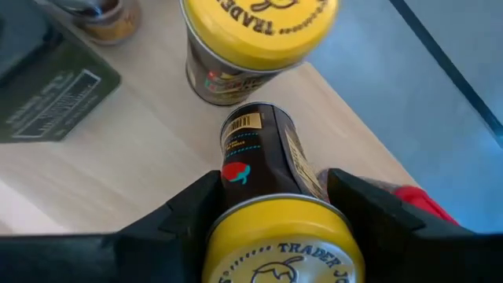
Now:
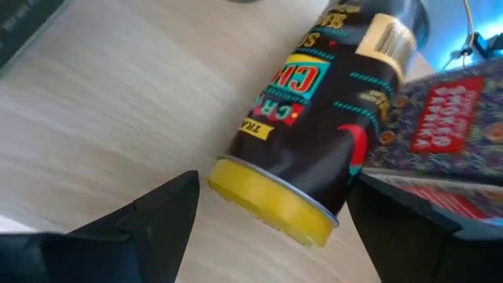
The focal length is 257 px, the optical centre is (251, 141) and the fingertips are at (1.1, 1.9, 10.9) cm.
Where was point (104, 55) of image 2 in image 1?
[115, 130]
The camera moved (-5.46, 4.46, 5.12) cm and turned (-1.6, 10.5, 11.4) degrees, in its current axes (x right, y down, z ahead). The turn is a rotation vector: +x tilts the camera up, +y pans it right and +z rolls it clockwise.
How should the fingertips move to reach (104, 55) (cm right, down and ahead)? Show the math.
In image 1: (115, 130)
Lens distortion: small
Corrected for the turn = (115, 130) rotated by (1.6, -10.5, -11.4) degrees = (48, 157)
Disparity in y = 157 − 55 = 102 px
Pixels from centre = 157 − 141 = 16 px
Depth = (focal length × move down − pixels from centre × move ahead) / disparity = (257 × 4.46 − 16 × 5.12) / 102 = (1146.22 − 81.92) / 102 = 1064.3 / 102 = 10.4 cm
Right of the camera = (x − centre x) × depth / focal length = (104 − 251) × 10.4 / 257 = -5.9 cm
Down from the camera = (y − centre y) × depth / focal length = (55 − 141) × 10.4 / 257 = -3.5 cm
Offset = (right, down, depth) − fingertips = (-5.9, -3.5, 10.4) − (1.1, 1.9, 10.9) = (-7.0, -5.4, -0.5) cm
Is that point where the fingertips would close? no
